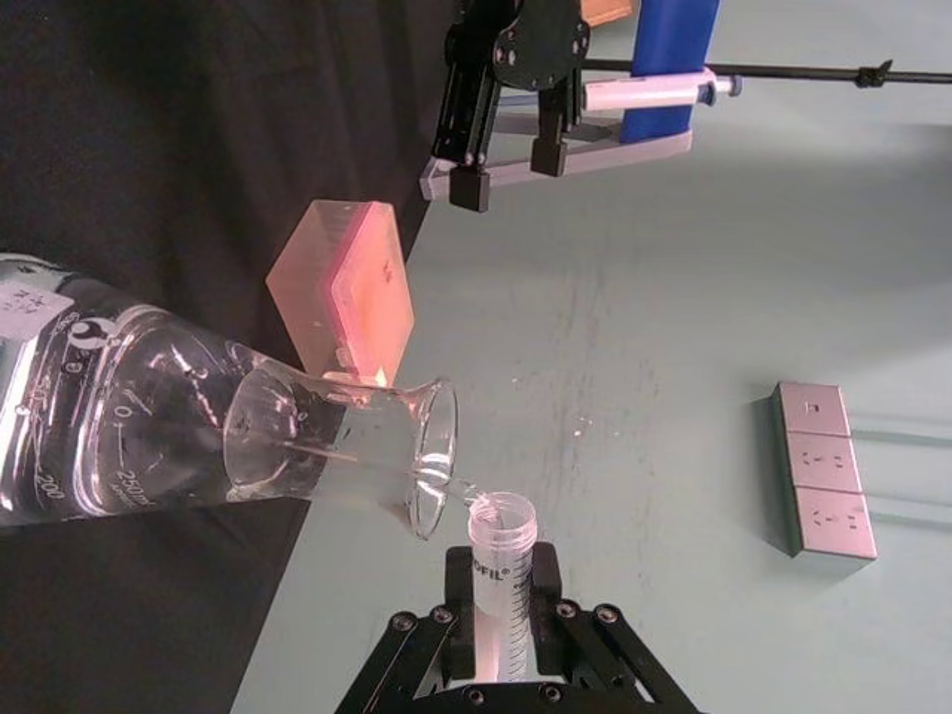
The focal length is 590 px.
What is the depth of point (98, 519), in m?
0.244
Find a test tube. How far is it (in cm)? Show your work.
Pixel: (503, 528)
Opposite edges: (473, 586), (528, 586)
Size in pixels = 528 - 473 = 55 px
True size: about 1.4 cm
Distance from the camera = focal length * true size / size in pixels = 590 * 1.4 / 55 = 15.0 cm
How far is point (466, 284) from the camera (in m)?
1.041
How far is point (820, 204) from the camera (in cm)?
112.4
